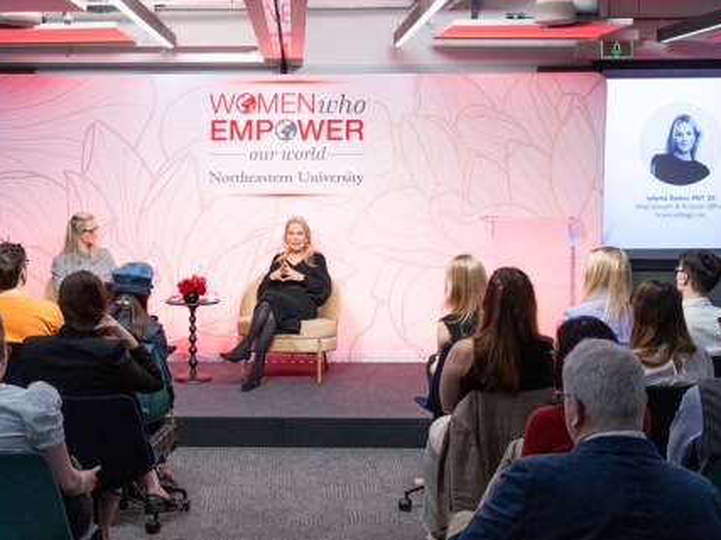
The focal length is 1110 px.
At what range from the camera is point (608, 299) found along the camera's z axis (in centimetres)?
578

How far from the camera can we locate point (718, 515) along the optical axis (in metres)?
2.60

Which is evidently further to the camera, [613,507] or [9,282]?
[9,282]

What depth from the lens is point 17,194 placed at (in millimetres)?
9679

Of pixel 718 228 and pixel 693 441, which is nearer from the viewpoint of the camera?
pixel 693 441

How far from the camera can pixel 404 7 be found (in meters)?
9.47

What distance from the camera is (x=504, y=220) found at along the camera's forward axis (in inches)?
387

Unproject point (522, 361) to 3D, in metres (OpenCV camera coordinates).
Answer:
(0.56, 0.32, 3.98)

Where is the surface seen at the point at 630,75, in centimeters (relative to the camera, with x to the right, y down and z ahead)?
(240, -176, 1005)

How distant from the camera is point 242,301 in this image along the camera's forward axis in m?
9.44

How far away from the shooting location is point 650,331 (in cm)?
442

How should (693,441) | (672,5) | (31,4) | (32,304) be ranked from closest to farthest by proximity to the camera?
(693,441), (32,304), (31,4), (672,5)

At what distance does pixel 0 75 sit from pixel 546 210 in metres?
5.01

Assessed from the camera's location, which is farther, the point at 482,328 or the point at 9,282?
the point at 9,282

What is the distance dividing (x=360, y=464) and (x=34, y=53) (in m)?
4.96

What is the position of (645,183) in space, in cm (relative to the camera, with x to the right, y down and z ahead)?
(254, -80, 1017)

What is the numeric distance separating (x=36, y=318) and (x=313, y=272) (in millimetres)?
4057

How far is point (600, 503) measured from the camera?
2.46 metres

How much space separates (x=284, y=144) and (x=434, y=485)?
5934 millimetres

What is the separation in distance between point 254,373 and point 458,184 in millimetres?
2722

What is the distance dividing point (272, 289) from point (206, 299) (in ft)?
3.14

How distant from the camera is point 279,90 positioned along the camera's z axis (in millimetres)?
9645

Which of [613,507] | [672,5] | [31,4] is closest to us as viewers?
[613,507]
